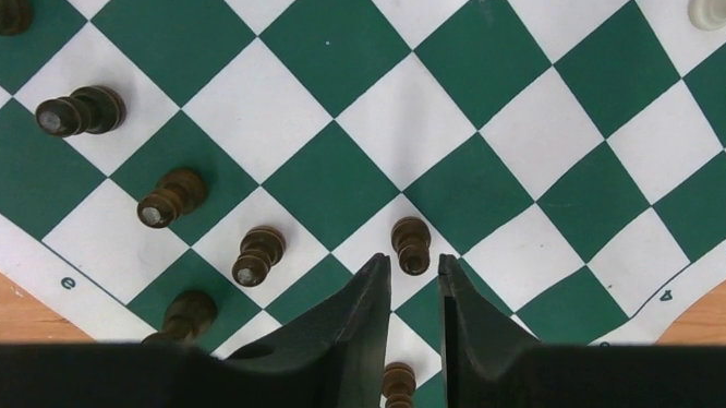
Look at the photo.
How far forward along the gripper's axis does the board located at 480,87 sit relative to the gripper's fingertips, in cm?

6.3 cm

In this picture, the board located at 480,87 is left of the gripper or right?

Right

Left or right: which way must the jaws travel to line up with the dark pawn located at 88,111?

Left

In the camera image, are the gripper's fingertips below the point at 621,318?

No

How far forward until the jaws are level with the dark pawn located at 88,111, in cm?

3.3 cm

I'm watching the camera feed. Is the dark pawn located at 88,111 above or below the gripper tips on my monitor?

Above

